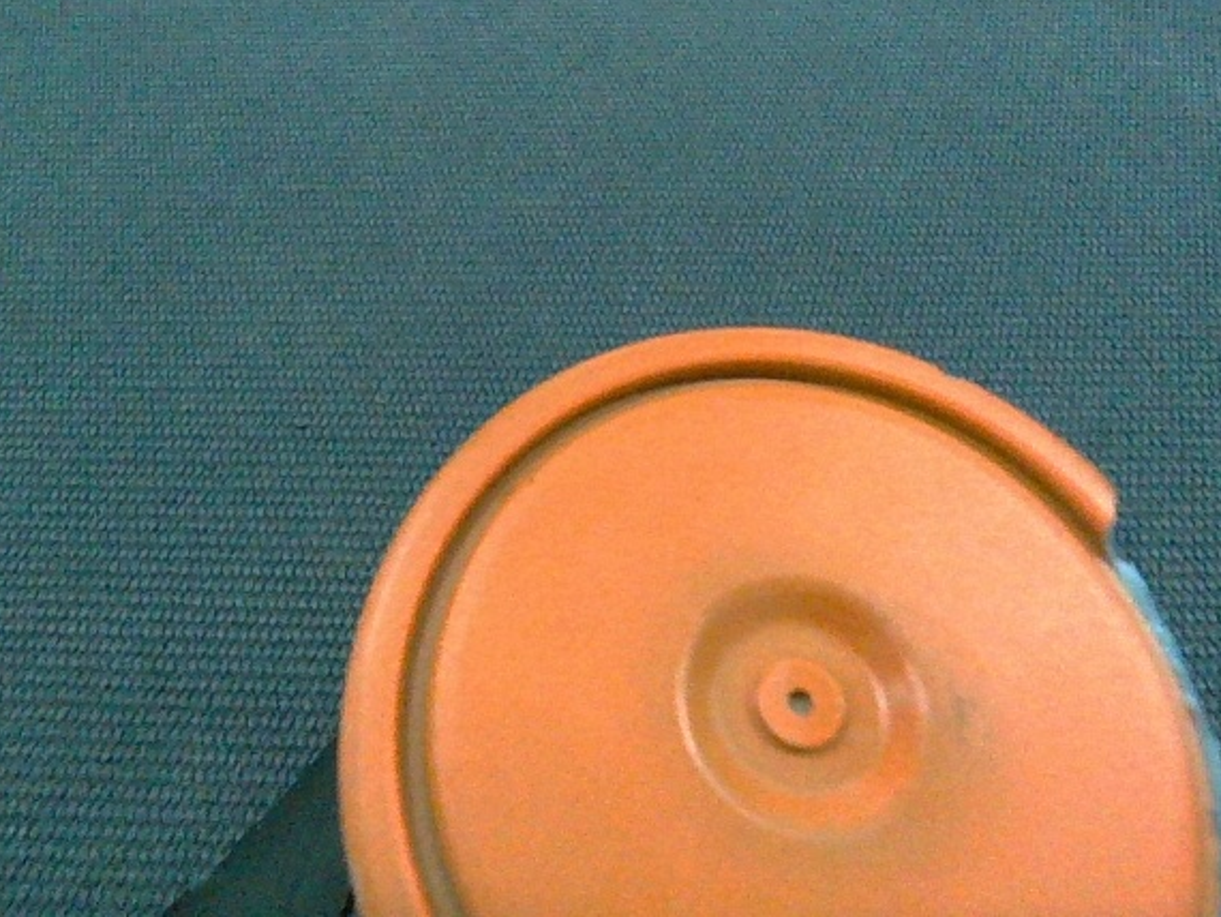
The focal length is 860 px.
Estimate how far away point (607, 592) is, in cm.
6.3
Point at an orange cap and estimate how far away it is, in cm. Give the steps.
Pixel: (787, 663)
Endpoints: (360, 623), (1144, 623)
Apparent size = 1144 - 360 = 784 px
Physical size: about 5.7 cm
Depth = focal length * physical size / apparent size = 860 * 5.7 / 784 = 6.3 cm
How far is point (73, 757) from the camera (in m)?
0.12
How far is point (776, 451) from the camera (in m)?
0.07
